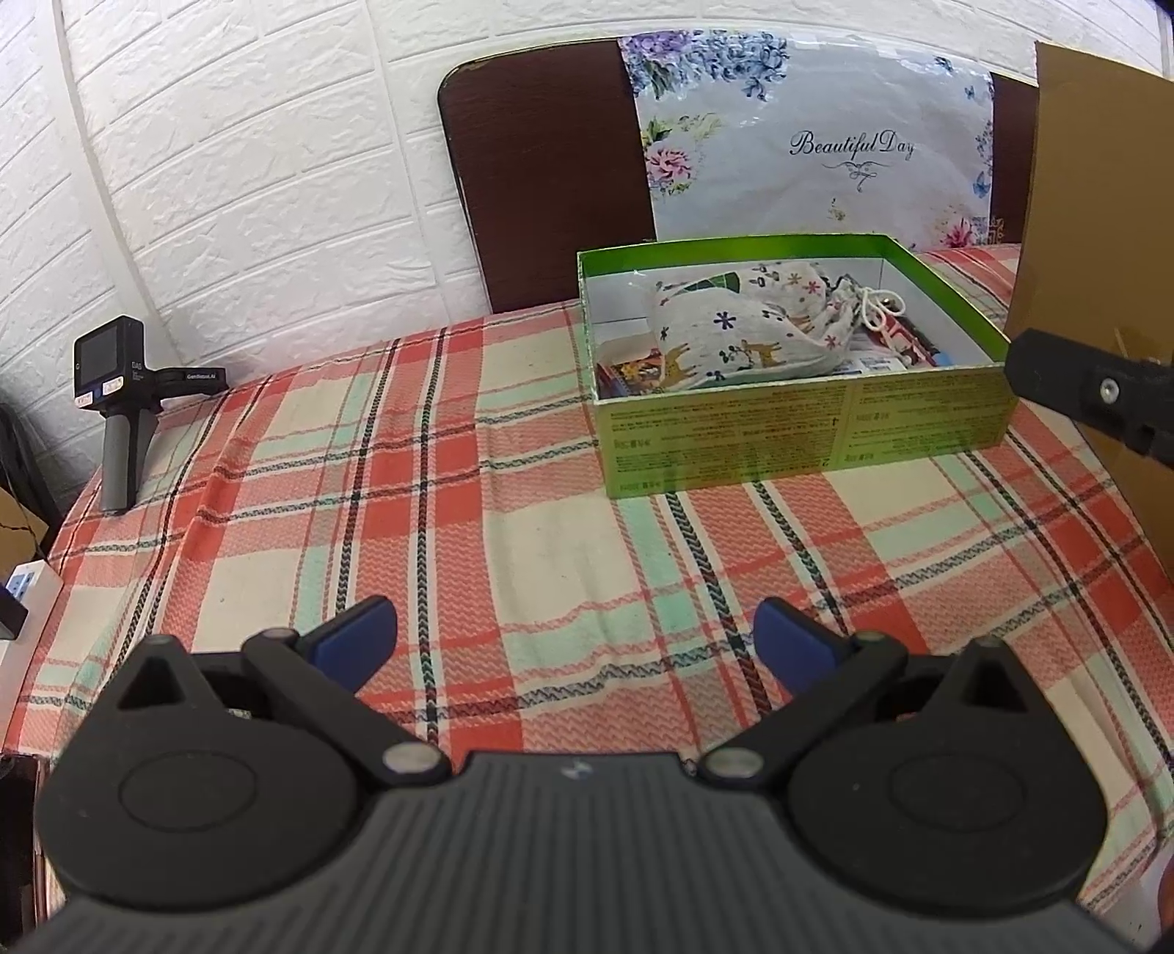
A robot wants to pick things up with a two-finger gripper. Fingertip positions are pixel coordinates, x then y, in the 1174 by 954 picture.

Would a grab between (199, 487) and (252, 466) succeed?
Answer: Yes

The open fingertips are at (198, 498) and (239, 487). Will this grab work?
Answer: Yes

